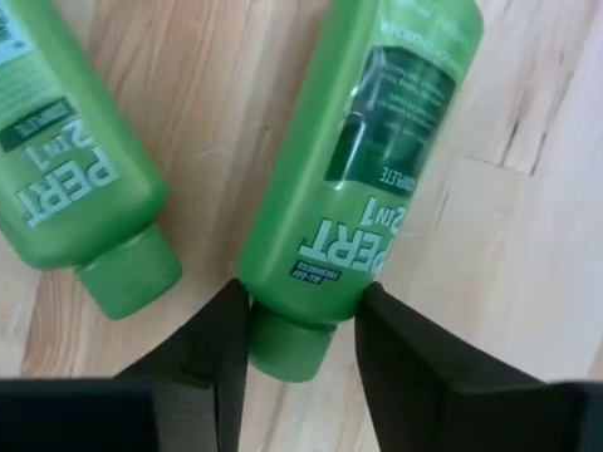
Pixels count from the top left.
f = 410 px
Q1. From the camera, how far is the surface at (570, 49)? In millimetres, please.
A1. about 126 millimetres

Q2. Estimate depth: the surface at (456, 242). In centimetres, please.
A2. about 12.9 centimetres

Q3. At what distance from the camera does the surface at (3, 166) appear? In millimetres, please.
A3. about 78 millimetres

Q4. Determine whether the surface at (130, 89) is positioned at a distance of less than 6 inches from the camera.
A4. yes

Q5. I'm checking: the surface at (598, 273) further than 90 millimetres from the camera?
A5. yes

